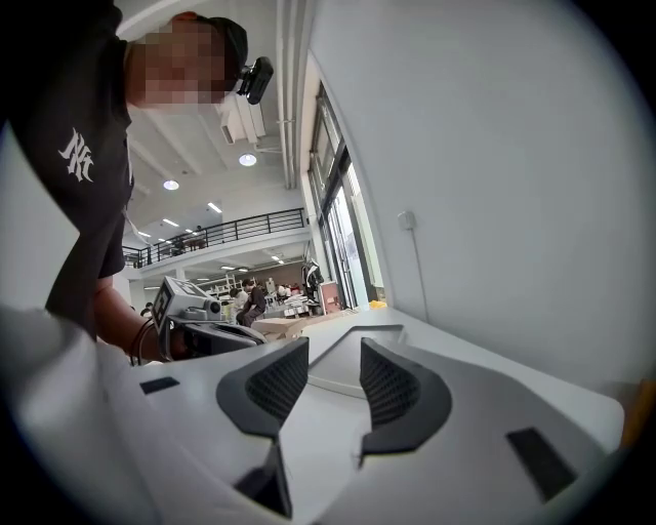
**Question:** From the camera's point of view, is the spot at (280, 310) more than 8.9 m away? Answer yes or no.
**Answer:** No.

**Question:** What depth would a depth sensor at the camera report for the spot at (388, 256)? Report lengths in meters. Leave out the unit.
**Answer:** 1.0

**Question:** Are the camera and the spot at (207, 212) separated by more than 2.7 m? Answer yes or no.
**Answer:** Yes.

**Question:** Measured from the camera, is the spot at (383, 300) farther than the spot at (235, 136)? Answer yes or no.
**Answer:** No.

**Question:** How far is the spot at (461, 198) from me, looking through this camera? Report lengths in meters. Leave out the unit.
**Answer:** 0.4

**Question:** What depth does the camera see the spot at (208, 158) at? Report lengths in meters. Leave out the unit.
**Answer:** 3.6

